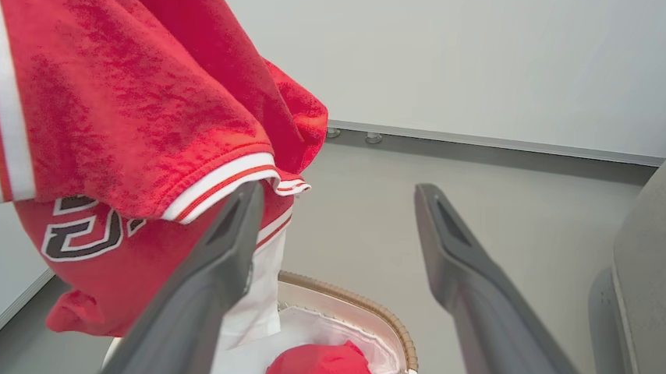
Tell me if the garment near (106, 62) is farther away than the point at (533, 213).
no
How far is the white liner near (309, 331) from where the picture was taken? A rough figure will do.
47cm
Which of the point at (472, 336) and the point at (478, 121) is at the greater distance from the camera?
the point at (478, 121)
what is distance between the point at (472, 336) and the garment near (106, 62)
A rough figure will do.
14cm
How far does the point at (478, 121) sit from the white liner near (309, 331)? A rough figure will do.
47cm
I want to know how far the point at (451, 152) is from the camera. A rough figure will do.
81cm
